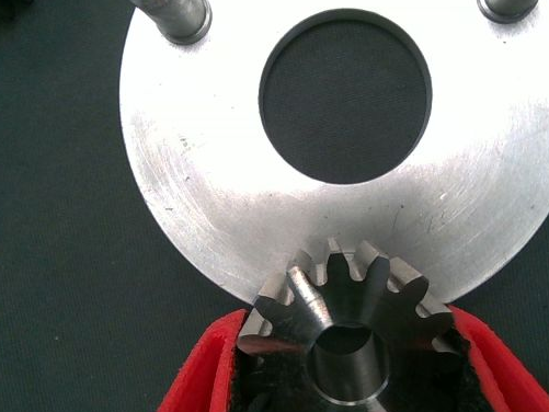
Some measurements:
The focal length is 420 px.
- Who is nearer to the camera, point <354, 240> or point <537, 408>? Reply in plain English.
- Looking at point <354, 240> and point <537, 408>, what sits nearer the lens is point <537, 408>.
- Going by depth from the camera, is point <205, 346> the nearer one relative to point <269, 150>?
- yep
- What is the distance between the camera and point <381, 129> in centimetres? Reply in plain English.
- Point <381, 129> is at a depth of 12.8 centimeters.
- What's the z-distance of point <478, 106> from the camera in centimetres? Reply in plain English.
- The depth of point <478, 106> is 11.9 centimeters.
